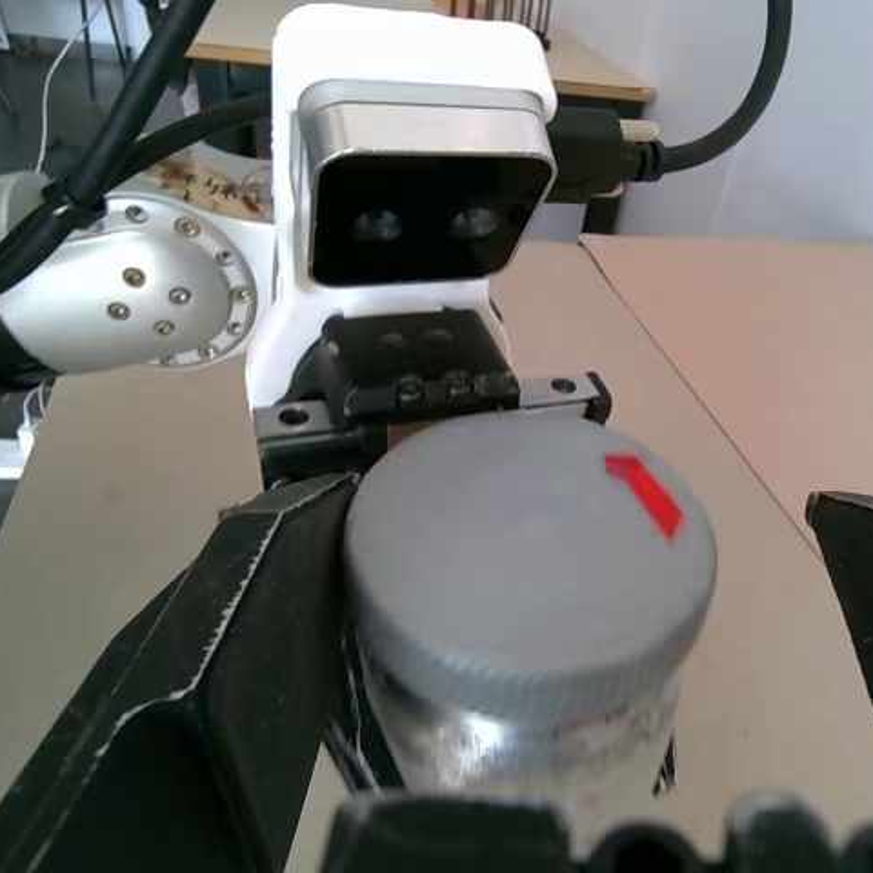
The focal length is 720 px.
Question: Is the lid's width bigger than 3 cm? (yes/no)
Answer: yes

